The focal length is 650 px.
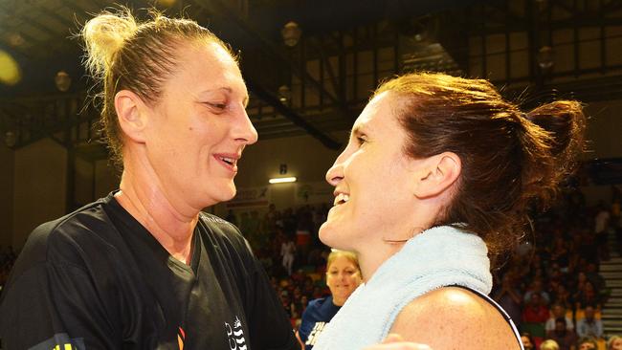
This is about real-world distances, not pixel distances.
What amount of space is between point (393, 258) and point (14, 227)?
18707 millimetres

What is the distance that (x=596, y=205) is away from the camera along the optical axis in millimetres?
12836

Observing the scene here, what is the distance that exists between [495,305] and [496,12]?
13.7m

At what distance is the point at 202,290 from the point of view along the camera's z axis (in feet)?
4.85

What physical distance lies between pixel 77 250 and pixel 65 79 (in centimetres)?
900

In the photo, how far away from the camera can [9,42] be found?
10.0m

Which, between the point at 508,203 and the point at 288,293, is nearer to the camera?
the point at 508,203

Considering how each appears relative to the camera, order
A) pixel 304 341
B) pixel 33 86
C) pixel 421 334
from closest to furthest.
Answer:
pixel 421 334
pixel 304 341
pixel 33 86

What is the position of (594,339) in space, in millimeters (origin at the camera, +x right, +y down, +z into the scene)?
(3677, 2127, 8375)

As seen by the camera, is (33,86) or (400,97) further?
(33,86)

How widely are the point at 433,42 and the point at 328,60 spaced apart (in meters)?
4.60

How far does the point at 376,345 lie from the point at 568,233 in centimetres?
1207

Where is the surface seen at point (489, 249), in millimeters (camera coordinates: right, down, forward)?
(387, 161, 1401)

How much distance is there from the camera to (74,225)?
4.44ft

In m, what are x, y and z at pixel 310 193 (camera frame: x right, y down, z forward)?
(-0.01, 0.47, 16.12)

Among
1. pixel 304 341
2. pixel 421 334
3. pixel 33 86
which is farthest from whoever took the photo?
pixel 33 86

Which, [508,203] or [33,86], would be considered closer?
[508,203]

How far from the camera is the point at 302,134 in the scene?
16453mm

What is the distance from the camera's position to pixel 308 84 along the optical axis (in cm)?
1265

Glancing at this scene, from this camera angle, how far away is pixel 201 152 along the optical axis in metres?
1.49

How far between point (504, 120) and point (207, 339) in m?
0.77

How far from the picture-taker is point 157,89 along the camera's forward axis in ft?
4.91

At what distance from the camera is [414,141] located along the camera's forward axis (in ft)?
4.04
